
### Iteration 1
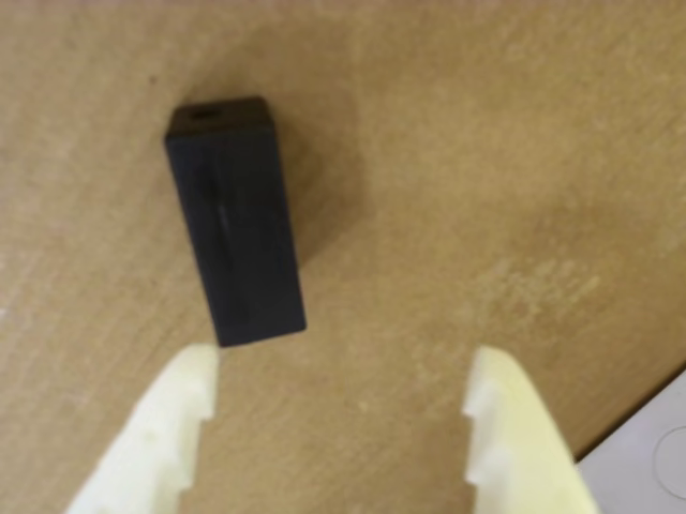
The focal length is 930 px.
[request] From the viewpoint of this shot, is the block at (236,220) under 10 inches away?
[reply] Yes.

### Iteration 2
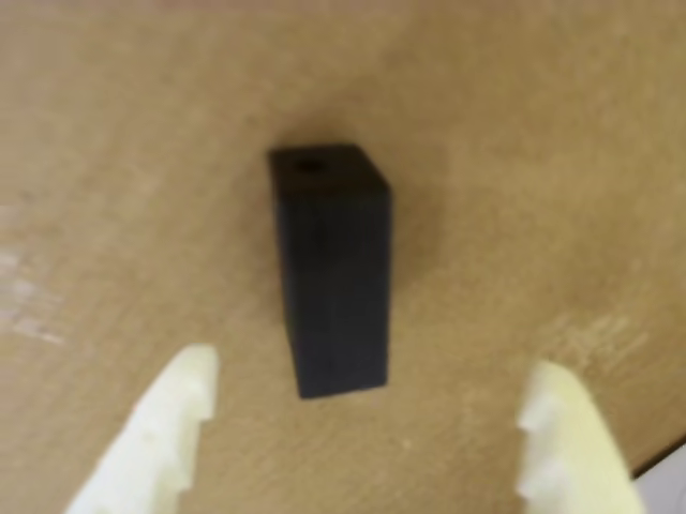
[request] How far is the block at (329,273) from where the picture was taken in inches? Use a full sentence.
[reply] The distance between the lens and the block at (329,273) is 6 inches.
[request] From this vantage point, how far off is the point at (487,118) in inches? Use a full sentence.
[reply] Seen from the camera, the point at (487,118) lies at a depth of 6 inches.
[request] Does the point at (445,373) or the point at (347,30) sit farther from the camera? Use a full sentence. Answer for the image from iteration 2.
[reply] Given the point at (445,373) and the point at (347,30), the farther one from the lens is the point at (445,373).
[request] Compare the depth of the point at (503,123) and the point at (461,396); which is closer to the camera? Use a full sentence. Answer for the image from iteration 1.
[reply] Looking at the point at (503,123) and the point at (461,396), the camera sits closer to the point at (503,123).
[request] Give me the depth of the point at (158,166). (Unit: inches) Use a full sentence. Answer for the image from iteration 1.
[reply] The camera is separated from the point at (158,166) by 7 inches.
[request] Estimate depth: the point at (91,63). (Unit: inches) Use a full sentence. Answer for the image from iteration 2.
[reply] The distance between the lens and the point at (91,63) is 6 inches.
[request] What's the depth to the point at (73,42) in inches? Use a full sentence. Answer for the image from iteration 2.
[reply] Measured from the camera, the point at (73,42) is 6 inches away.
